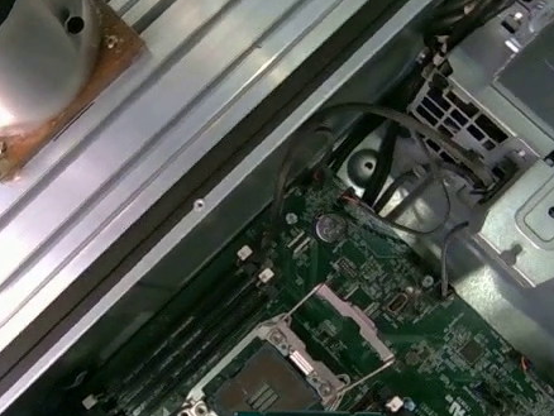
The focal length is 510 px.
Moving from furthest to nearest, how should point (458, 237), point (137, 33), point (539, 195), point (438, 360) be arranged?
point (137, 33) → point (458, 237) → point (438, 360) → point (539, 195)

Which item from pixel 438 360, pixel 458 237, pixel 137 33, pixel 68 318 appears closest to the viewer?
pixel 68 318

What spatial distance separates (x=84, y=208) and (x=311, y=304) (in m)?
0.189

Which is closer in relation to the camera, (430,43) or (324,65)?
(324,65)

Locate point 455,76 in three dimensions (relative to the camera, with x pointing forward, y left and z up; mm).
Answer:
(285, -96, 71)

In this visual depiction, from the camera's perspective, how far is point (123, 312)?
28.3 centimetres

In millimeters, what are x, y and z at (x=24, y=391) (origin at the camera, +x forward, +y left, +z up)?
(191, 102, -74)

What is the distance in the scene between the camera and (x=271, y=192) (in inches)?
13.01

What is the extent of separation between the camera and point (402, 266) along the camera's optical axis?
34.4 centimetres

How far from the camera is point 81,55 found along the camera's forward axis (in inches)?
14.61

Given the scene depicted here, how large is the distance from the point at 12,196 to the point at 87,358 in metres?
0.152

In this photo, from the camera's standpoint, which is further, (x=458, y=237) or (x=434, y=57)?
(x=458, y=237)

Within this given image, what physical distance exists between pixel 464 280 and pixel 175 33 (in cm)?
28.9

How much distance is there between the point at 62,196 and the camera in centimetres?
38.2

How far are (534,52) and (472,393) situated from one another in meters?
0.209

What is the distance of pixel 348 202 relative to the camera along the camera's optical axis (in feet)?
1.153

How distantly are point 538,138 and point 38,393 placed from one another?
312 millimetres

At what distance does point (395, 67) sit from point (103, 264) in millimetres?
225

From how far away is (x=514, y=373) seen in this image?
0.330 meters

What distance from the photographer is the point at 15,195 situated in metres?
0.382

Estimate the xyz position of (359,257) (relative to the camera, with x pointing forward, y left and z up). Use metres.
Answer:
(0.346, -0.056, -0.034)

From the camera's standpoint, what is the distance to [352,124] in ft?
1.189

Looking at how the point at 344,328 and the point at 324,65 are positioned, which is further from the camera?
the point at 344,328
